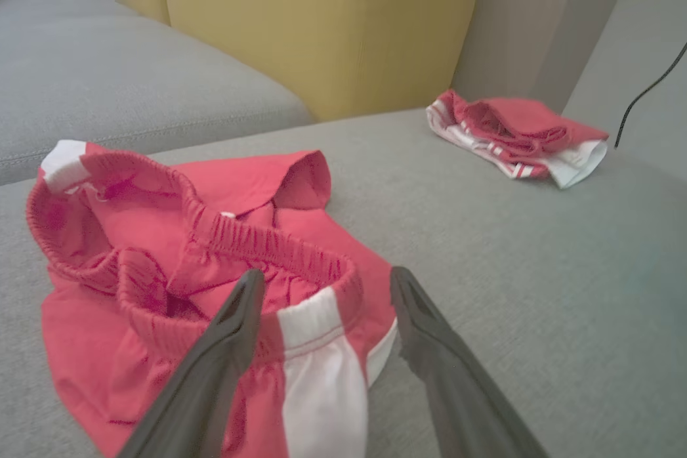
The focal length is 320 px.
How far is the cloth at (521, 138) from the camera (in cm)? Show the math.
True span ≈ 19.1 cm
Edge pixels: (437, 99), (592, 171)
Apparent span = √((592 - 437)² + (171 - 99)²) = 171 px
Distance = focal length · true span / apparent span = 320 · 19.1 / 171 = 35.7 cm
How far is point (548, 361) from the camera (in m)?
0.173
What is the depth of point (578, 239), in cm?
25.4
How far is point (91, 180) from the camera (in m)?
0.170
